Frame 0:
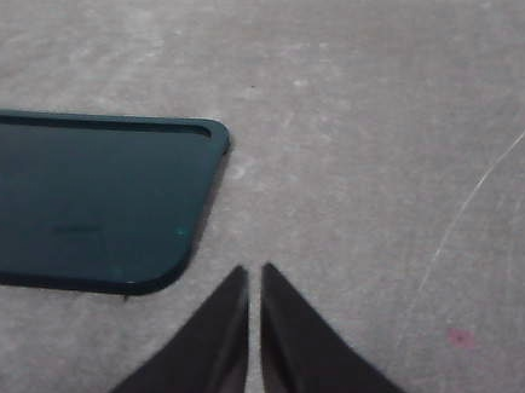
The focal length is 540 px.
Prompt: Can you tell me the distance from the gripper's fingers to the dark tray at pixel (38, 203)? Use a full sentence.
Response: The dark tray at pixel (38, 203) lies roughly 248 mm from the fingertips.

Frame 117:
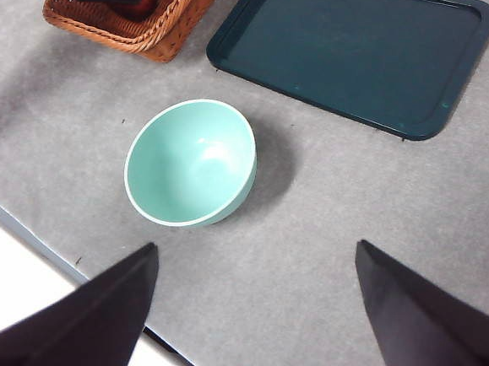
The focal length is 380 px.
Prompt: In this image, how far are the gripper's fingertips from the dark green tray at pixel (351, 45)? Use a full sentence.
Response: The separation between the fingertips and the dark green tray at pixel (351, 45) measures 326 mm.

